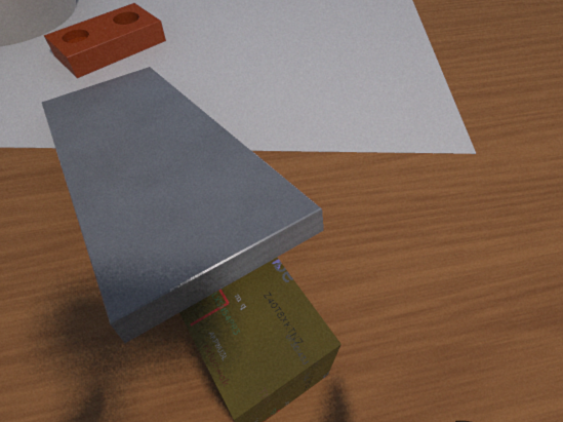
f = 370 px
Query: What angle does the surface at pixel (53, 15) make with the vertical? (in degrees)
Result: 21
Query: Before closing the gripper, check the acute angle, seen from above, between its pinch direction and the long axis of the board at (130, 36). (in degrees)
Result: 42
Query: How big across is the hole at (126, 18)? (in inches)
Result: 0.9
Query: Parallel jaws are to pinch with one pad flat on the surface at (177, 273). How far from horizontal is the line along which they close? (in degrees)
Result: 76
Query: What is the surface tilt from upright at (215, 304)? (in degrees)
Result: 90
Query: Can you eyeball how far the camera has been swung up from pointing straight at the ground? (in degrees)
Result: 37
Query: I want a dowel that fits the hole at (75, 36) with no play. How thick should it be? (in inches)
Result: 0.8
